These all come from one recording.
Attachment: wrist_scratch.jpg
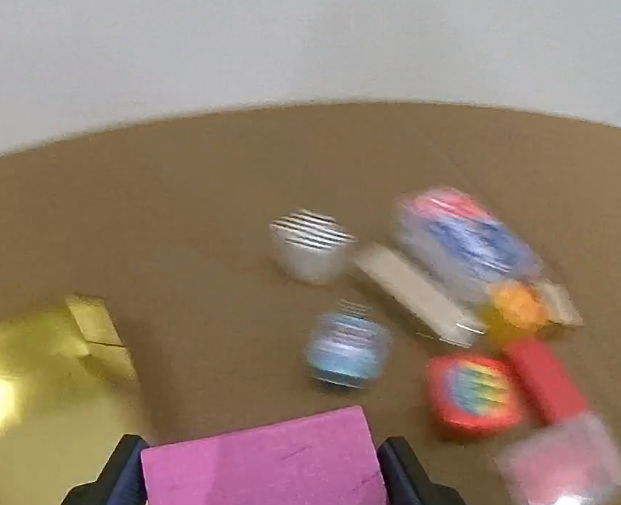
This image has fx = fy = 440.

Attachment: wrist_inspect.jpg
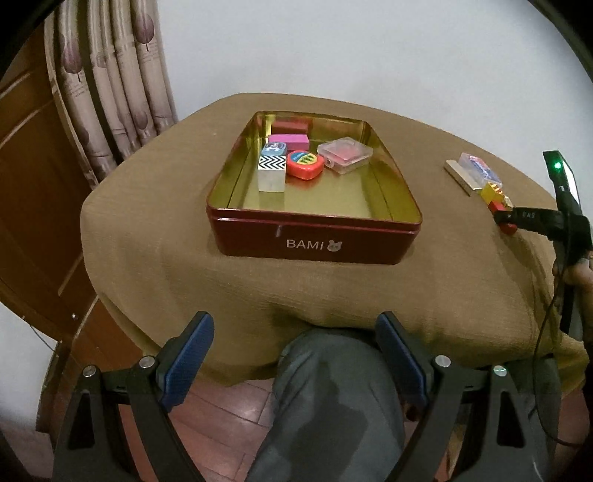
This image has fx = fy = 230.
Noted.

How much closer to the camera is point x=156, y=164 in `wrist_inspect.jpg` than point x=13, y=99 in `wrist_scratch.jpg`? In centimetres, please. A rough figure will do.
12 cm.
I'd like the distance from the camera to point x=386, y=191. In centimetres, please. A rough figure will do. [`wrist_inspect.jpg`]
Roughly 24 cm.
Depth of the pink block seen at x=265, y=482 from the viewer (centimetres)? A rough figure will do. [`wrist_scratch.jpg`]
Roughly 10 cm.
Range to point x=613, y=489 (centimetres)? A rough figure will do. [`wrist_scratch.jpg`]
Roughly 21 cm.
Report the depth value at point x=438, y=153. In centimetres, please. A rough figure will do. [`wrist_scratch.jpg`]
Roughly 48 cm.
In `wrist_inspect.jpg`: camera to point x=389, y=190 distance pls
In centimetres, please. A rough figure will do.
Roughly 23 cm.
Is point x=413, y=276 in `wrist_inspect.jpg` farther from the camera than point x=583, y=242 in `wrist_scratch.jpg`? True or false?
False.
